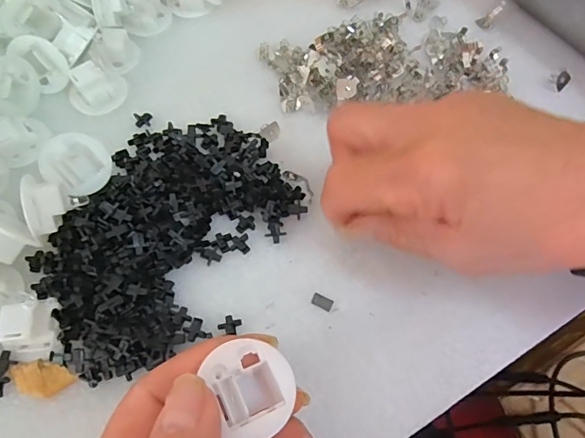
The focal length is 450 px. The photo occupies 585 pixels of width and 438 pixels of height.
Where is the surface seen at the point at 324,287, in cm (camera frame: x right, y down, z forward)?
(1.6, 3.4, 22.2)

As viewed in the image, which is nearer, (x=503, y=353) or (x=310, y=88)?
(x=503, y=353)

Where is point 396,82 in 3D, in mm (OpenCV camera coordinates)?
(64, -84, 276)

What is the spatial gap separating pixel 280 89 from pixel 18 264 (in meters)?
0.171

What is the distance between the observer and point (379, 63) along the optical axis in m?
0.278

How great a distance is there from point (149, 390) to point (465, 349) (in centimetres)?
14.4

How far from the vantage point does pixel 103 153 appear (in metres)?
0.233

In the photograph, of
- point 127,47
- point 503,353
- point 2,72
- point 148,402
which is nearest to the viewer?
point 148,402

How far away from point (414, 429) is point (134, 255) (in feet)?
0.482

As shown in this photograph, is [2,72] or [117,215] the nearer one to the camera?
[117,215]

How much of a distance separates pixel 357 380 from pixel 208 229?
0.103m

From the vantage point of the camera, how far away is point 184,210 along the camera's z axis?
0.232m

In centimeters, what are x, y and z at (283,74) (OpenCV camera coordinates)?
(-0.6, -9.0, 27.8)

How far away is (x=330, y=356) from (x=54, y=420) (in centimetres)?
12.2

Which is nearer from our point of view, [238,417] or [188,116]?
[238,417]

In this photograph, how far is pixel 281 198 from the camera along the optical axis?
237 mm

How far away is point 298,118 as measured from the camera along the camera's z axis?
262mm

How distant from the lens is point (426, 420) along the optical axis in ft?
0.641

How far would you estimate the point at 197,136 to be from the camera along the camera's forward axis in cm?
25.4

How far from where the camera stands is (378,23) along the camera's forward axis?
293mm

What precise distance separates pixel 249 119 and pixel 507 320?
175 mm

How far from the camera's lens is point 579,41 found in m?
0.295

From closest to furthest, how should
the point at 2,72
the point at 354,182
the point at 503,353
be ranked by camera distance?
the point at 354,182, the point at 503,353, the point at 2,72
